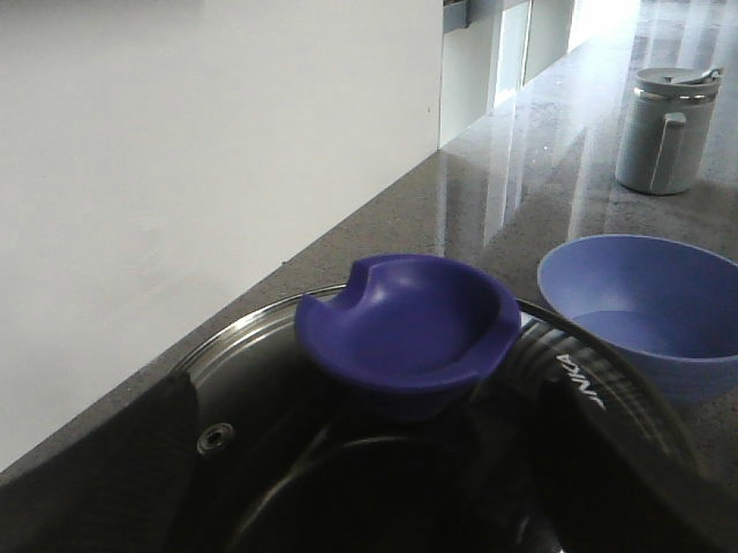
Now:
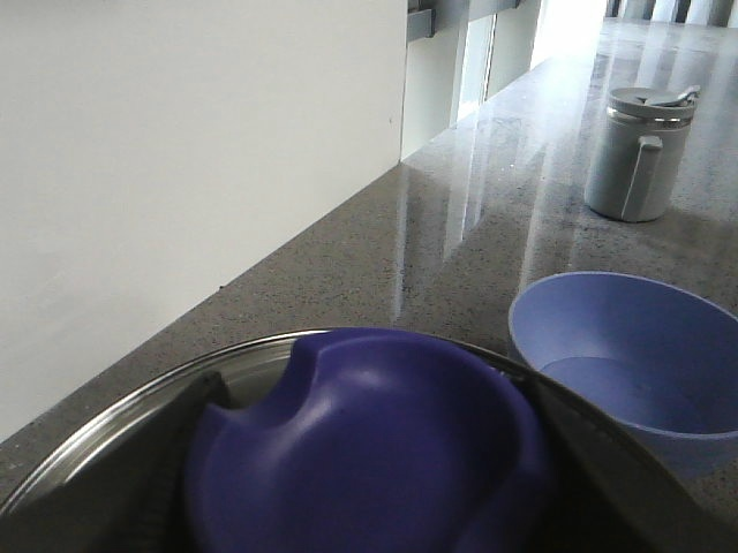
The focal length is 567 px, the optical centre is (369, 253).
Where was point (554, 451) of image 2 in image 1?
on the gripper
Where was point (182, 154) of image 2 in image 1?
[250, 146]
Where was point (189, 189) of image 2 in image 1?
[256, 176]
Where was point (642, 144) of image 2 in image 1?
[667, 121]
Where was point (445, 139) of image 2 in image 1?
[482, 126]
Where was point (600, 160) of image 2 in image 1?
[628, 138]
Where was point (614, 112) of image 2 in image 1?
[640, 92]
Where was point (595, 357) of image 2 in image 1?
[621, 311]
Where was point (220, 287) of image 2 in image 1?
[283, 262]
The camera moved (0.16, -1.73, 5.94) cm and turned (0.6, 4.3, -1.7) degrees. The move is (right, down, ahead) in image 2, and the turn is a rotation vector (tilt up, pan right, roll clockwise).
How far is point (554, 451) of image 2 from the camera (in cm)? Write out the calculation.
In image 1: it moves with the camera, so can't triangulate
Estimated depth ~ 10.0 cm
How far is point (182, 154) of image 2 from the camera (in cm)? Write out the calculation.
In image 1: (250, 146)
Lens distortion: small
Corrected for the turn = (250, 146) rotated by (-0.6, -4.3, 1.7) degrees = (208, 146)
Disparity in x = 208 - 182 = 26 px
Pixels from centre = 208 - 369 = -161 px
Depth = (focal length * move right - pixels from centre * move ahead) / disparity = (567 * 0.16 - (-161) * 5.94) / 26 = (90.72 - (-956.34)) / 26 = 1047.06 / 26 = 40.3 cm
